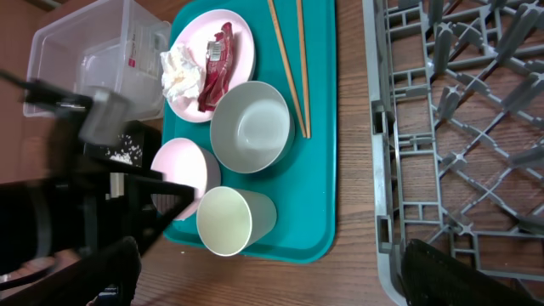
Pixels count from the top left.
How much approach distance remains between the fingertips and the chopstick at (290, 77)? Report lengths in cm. Approx. 31.7 centimeters.
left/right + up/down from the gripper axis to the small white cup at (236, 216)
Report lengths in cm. Shift 3.9 centimeters left and 12.6 centimeters down.
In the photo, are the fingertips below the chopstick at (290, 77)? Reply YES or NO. YES.
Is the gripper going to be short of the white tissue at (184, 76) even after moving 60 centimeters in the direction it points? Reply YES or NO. NO
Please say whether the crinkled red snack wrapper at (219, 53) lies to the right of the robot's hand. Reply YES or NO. NO
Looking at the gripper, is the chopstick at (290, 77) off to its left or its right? For the chopstick at (290, 77), it's right.
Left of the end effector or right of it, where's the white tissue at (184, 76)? The white tissue at (184, 76)? left.
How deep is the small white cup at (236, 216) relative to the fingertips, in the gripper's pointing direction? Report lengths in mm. Around 184 millimeters forward.
